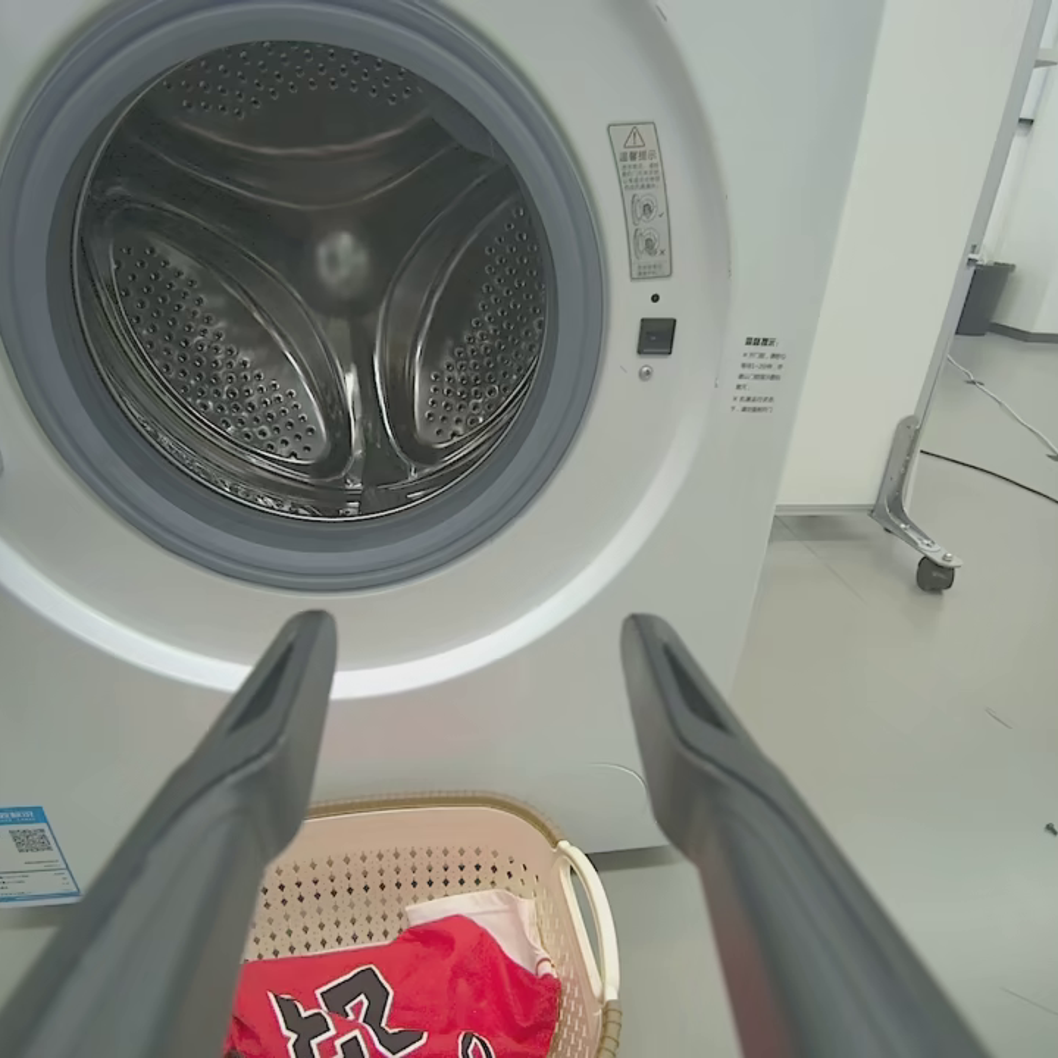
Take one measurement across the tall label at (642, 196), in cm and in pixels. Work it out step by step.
Real size ≈ 7.7 cm
Opposite edges: (631, 124), (655, 277)
Size in pixels = √((655 - 631)² + (277 - 124)²) = 155 px
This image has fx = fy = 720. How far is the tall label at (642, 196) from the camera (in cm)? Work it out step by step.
Distance from the camera = focal length × real size / size in pixels = 720 × 7.7 / 155 = 35.8 cm
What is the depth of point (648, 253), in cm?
39.1
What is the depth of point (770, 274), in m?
0.391
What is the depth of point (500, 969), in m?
0.479
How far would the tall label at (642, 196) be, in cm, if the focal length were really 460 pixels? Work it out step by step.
Distance from the camera = focal length × real size / size in pixels = 460 × 7.7 / 155 = 22.9 cm
